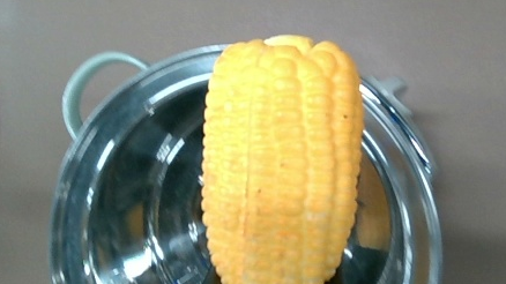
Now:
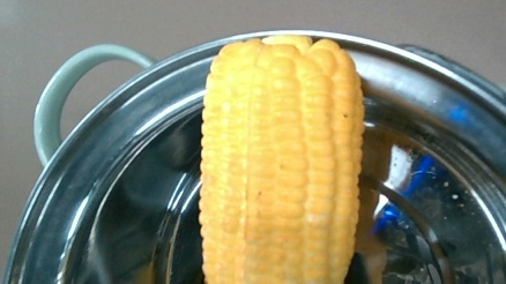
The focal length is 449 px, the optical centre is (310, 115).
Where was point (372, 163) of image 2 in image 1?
hidden
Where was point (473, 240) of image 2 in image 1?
hidden
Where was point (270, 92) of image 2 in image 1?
moved
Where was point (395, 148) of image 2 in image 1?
hidden
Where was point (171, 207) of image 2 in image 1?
[160, 163]
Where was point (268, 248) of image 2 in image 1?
moved
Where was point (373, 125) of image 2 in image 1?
hidden
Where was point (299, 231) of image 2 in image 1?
moved
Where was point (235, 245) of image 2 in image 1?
moved
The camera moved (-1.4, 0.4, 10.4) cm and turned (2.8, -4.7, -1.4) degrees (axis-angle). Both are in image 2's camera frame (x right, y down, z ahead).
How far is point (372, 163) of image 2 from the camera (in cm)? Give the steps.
Same point in image 1: hidden, so can't triangulate
Depth by eye ≈ 18.3 cm
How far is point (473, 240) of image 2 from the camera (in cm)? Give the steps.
Same point in image 1: hidden, so can't triangulate
Depth by eye ≈ 17.5 cm
